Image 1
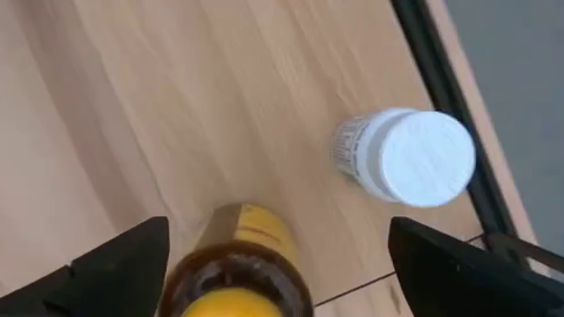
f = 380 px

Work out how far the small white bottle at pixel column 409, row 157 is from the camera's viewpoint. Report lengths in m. 0.172
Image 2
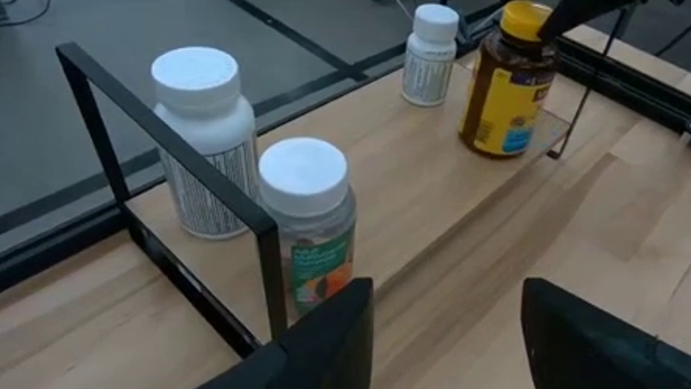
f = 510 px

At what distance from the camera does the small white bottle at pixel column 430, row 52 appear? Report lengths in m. 0.499
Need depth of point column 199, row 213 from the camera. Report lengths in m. 0.381
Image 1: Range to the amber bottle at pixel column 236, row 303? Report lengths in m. 0.120
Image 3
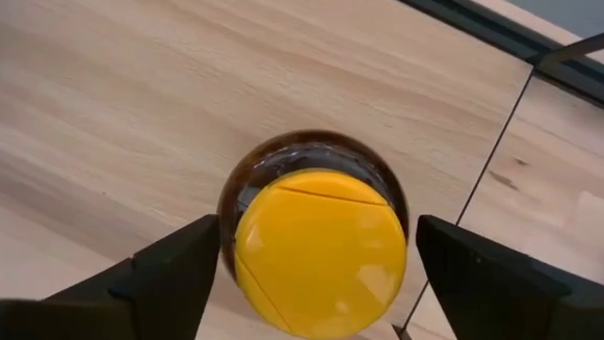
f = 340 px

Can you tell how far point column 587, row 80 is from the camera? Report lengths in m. 0.250
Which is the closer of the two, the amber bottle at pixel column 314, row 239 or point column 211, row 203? amber bottle at pixel column 314, row 239
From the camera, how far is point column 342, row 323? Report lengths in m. 0.092
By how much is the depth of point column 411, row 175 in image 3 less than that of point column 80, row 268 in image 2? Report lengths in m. 0.209
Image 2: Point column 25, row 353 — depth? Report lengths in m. 0.378
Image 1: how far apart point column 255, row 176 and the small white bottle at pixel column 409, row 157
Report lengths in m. 0.117
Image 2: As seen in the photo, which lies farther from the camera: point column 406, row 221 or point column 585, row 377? point column 406, row 221
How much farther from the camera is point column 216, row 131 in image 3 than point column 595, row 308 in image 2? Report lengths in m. 0.133
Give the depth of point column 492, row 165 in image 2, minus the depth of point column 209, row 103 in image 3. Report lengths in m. 0.266
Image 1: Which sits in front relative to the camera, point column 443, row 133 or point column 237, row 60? point column 443, row 133
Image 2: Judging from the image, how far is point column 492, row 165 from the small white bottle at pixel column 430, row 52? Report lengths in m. 0.129
